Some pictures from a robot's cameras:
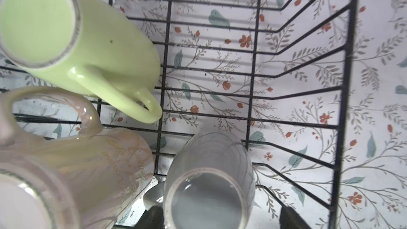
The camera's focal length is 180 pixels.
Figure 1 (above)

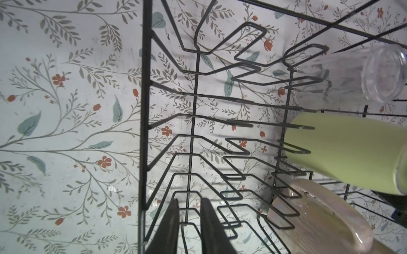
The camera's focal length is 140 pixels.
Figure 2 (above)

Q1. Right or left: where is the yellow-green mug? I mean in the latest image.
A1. Right

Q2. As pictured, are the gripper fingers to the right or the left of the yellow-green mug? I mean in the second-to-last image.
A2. Right

